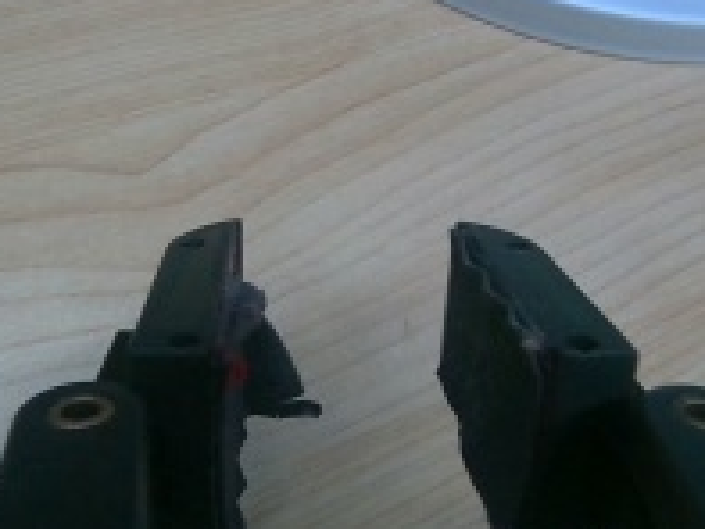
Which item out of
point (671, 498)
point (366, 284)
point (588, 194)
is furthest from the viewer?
point (588, 194)

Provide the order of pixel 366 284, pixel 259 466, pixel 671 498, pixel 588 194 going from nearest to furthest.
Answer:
pixel 671 498, pixel 259 466, pixel 366 284, pixel 588 194

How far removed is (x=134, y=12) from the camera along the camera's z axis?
7.53 inches

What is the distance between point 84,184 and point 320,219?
0.167 ft

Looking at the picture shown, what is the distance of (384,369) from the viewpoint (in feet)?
0.485

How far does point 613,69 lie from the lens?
0.204 m

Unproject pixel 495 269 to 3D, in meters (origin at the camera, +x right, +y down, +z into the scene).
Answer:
(0.017, 0.001, 0.094)

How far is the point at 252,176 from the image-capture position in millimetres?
168

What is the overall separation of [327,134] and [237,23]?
0.138 feet

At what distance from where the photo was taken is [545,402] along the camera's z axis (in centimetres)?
7.8

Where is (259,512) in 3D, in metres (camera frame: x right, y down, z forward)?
(-0.016, 0.042, 0.130)

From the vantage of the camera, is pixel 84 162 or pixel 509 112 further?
pixel 509 112

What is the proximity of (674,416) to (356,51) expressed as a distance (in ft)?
0.463

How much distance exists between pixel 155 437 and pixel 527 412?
0.038 meters

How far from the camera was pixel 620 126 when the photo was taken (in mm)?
193

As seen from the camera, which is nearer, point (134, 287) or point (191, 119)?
point (134, 287)

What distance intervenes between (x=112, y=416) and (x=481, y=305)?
0.045 meters

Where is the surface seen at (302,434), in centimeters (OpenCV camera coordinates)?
(-0.9, 3.0, 13.8)

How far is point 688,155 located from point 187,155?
11.7 cm

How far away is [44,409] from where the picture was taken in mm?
71

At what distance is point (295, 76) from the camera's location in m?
0.187

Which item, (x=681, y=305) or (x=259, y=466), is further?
(x=681, y=305)

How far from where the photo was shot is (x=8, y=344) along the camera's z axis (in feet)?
0.455
